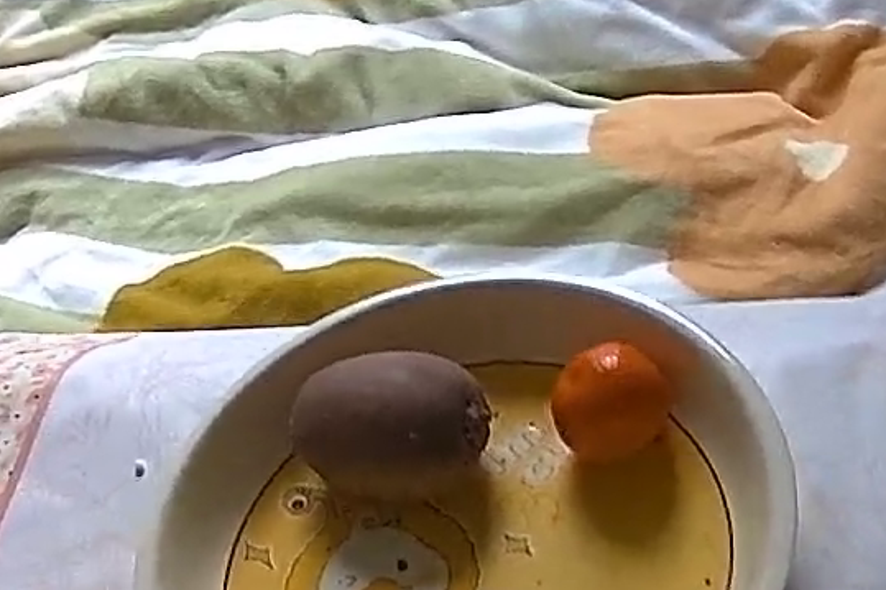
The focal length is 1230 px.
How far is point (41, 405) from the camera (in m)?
0.466
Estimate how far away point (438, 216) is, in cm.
76.3
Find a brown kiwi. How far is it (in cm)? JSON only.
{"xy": [390, 419], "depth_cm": 37.5}
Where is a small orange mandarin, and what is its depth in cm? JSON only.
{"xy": [612, 401], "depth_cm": 37.5}
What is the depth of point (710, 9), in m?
0.836
